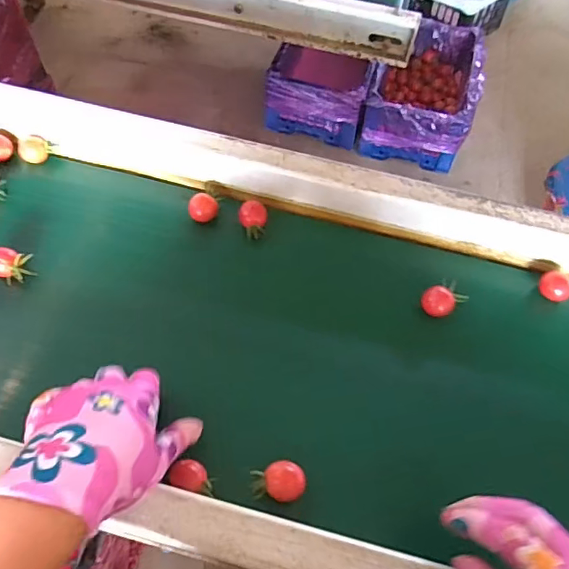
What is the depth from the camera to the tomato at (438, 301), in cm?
49.2
